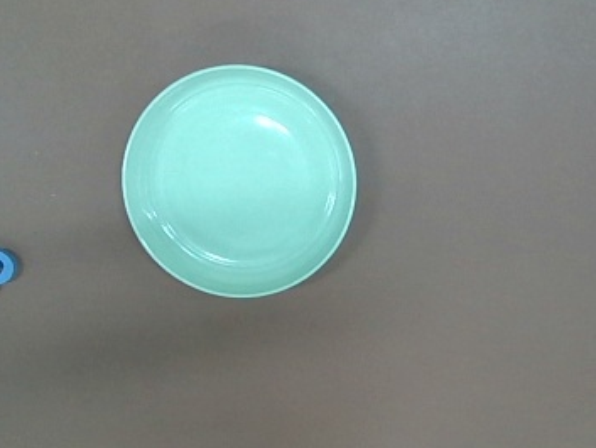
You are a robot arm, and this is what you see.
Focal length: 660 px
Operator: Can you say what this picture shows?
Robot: It shows a shiny, pale green round dish on a plain brownish-grey surface, with part of a blue object at the left edge.
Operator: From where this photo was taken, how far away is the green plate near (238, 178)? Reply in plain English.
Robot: Somewhere near 58.1 cm.
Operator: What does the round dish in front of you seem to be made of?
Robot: Glazed ceramic, by the look of it
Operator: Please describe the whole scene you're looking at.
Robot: I'm looking down at a plain brownish-grey surface with a glossy, mint green round dish on it, which is empty. At the left edge, a small blue object with a curved outline is only partly in view. The rest of the surface is bare.
